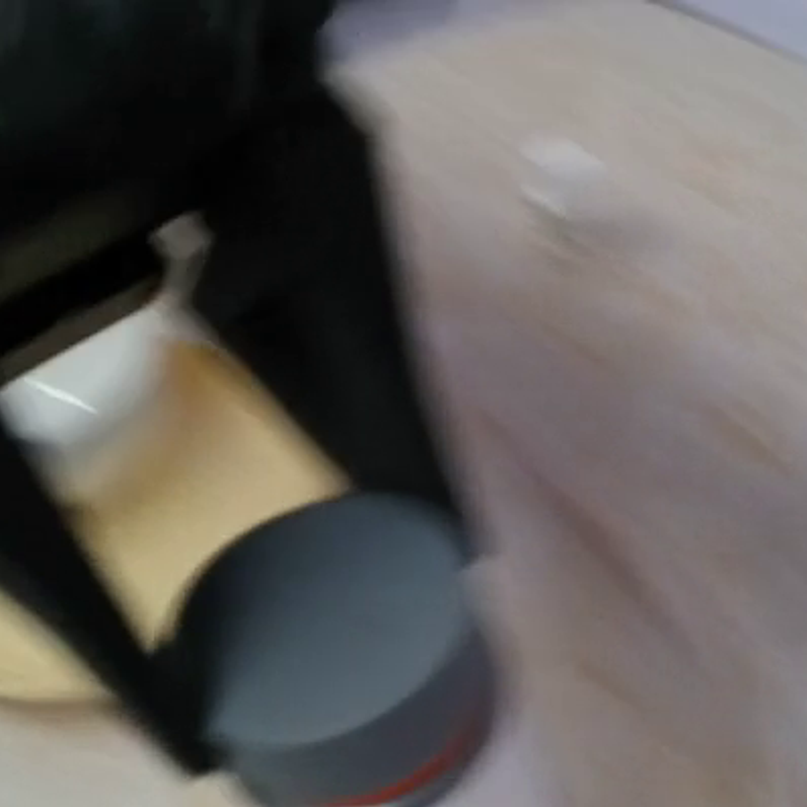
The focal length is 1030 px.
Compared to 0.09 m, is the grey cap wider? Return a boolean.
False
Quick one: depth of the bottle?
Approx. 0.138 m
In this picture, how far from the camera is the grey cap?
Approx. 0.152 m
